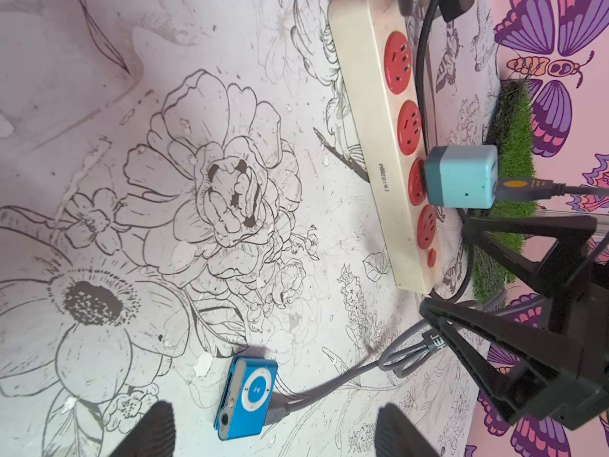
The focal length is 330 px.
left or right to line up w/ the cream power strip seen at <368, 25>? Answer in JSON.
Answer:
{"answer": "right"}
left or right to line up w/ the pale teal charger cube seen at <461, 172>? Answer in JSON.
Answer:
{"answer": "right"}
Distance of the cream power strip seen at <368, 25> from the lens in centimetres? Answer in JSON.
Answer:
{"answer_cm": 19.9}
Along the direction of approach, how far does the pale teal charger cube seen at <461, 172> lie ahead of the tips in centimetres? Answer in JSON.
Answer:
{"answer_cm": 17.4}
